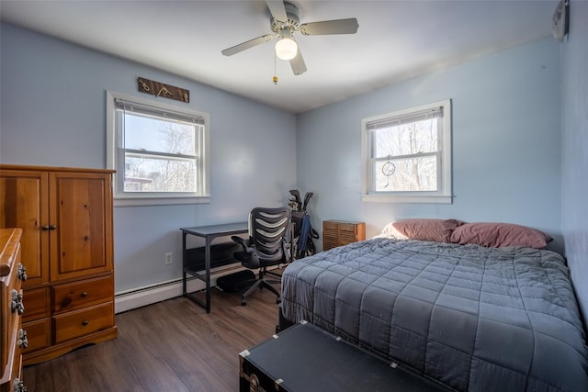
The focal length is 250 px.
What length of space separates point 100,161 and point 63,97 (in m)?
0.61

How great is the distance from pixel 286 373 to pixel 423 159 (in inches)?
113

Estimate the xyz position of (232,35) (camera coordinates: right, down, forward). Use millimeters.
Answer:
(-533, -1402, 2213)

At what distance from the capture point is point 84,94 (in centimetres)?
238

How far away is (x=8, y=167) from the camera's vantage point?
1.63 meters

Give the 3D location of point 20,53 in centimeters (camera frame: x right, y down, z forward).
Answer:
(-226, -118, 209)

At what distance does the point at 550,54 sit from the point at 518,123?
2.02 feet

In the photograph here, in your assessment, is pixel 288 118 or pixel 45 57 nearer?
pixel 45 57

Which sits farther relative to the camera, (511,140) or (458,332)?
(511,140)

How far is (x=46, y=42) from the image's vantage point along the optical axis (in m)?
2.21

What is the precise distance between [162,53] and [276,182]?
2266 mm

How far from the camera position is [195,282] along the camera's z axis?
121 inches

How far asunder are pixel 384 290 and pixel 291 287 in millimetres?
656

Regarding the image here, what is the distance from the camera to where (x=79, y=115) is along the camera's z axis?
7.75 feet

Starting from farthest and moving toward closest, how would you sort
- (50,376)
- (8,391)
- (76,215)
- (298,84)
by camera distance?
(298,84)
(76,215)
(50,376)
(8,391)

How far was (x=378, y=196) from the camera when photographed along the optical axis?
3402 millimetres

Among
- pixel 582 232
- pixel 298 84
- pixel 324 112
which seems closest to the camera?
pixel 582 232

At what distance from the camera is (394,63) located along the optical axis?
2.75 metres

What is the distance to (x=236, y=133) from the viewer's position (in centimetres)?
358

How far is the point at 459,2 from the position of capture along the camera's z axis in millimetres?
1866

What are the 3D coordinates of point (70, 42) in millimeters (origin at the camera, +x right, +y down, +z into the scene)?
(-2032, -1394, 2305)

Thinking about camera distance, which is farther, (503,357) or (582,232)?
(582,232)

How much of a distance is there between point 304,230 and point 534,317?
2.92 metres
